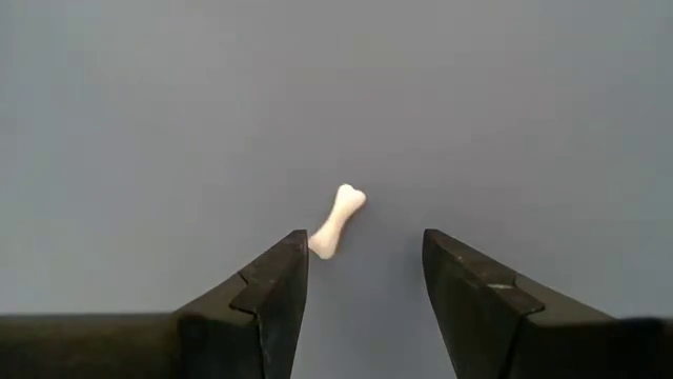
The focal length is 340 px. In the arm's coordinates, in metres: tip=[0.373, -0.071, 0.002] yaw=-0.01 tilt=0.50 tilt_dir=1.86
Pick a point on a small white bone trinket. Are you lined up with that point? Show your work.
Small white bone trinket: pixel (337, 222)
Going straight down, the gripper lands at: (369, 243)
Offset right in the image ≈ -0.011 m
Offset up in the image ≈ 0.007 m
Image right, in the arm's axes = (cos(yaw), sin(yaw)) = (cos(-0.01), sin(-0.01)) = (1.000, -0.010)
Image up, in the arm's axes = (-sin(yaw), cos(yaw)) = (0.010, 1.000)
Move = offset right × image right + offset up × image up = -0.011 × (1.000, -0.010) + 0.007 × (0.010, 1.000) = (-0.011, 0.007) m
New position = tip + move = (0.373, -0.071) + (-0.011, 0.007) = (0.362, -0.064) m
Distance to move = √((-0.011)² + 0.007²) = 0.013 m
Lined up (within 0.02 m)? 0.013 < 0.02, so yes
